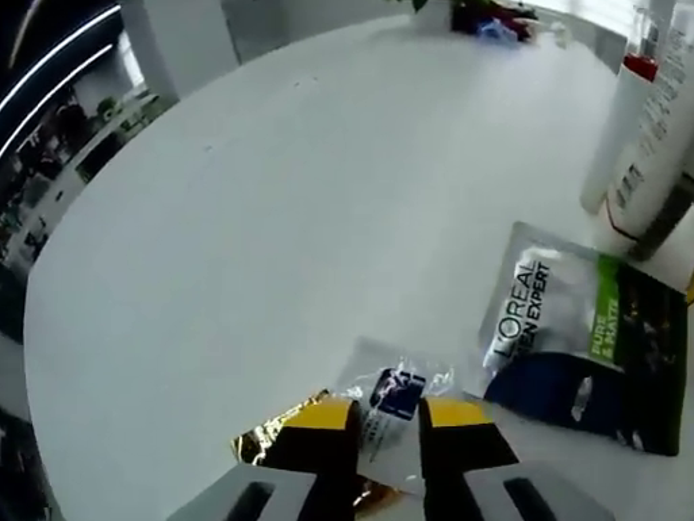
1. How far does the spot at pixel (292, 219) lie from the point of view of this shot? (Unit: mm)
About 206 mm from the camera.
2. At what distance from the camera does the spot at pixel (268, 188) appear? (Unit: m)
About 0.238 m.
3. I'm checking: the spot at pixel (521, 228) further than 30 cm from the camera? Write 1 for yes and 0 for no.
0
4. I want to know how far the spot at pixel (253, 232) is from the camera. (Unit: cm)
20.9 cm, roughly.
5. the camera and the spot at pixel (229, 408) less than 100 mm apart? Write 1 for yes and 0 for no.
0
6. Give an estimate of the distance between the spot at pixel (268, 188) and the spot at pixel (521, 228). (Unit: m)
Looks like 0.201 m.
